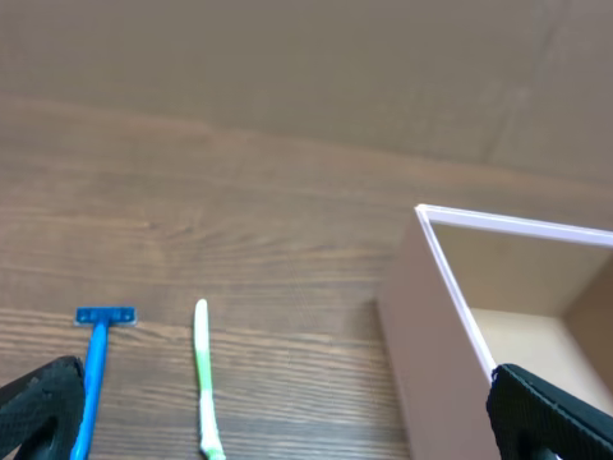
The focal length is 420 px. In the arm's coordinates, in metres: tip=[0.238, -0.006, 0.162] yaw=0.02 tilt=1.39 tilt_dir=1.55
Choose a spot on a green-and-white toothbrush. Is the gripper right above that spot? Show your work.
Green-and-white toothbrush: at (201, 331)
Where the gripper would land: below the picture
Gap right in the picture ≈ -0.032 m
Gap up in the picture ≈ 0.147 m
Picture right, in the arm's axes = (cos(yaw), sin(yaw)) = (cos(0.02), sin(0.02)) = (1.000, 0.020)
Picture up, in the arm's axes = (-sin(yaw), cos(yaw)) = (-0.020, 1.000)
Move = gap right * picture right + gap up * picture up = -0.032 * (1.000, 0.020) + 0.147 * (-0.020, 1.000) = (-0.035, 0.146) m
New position = tip + move = (0.238, -0.006) + (-0.035, 0.146) = (0.203, 0.140) m
Length of the move = sqrt((-0.035)^2 + 0.146^2) = 0.150 m
Lined up (within 0.02 m)? 0.150 >= 0.02, so no
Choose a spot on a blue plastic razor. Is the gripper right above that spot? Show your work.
Blue plastic razor: at (101, 317)
Where the gripper would land: below the picture
Gap right in the picture ≈ -0.103 m
Gap up in the picture ≈ 0.143 m
Picture right, in the arm's axes = (cos(yaw), sin(yaw)) = (cos(0.02), sin(0.02)) = (1.000, 0.020)
Picture up, in the arm's axes = (-sin(yaw), cos(yaw)) = (-0.020, 1.000)
Move = gap right * picture right + gap up * picture up = -0.103 * (1.000, 0.020) + 0.143 * (-0.020, 1.000) = (-0.106, 0.141) m
New position = tip + move = (0.238, -0.006) + (-0.106, 0.141) = (0.132, 0.135) m
Length of the move = sqrt((-0.106)^2 + 0.141^2) = 0.176 m
Lined up (within 0.02 m)? 0.176 >= 0.02, so no
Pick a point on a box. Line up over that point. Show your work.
Box: at (552, 298)
Where the gripper would land: below the picture
Gap right in the picture ≈ 0.277 m
Gap up in the picture ≈ 0.212 m
Picture right, in the arm's axes = (cos(yaw), sin(yaw)) = (cos(0.02), sin(0.02)) = (1.000, 0.020)
Picture up, in the arm's axes = (-sin(yaw), cos(yaw)) = (-0.020, 1.000)
Move = gap right * picture right + gap up * picture up = 0.277 * (1.000, 0.020) + 0.212 * (-0.020, 1.000) = (0.273, 0.218) m
New position = tip + move = (0.238, -0.006) + (0.273, 0.218) = (0.511, 0.212) m
Length of the move = sqrt(0.273^2 + 0.218^2) = 0.349 m
Lined up already (within 0.02 m)? 0.349 >= 0.02, so no
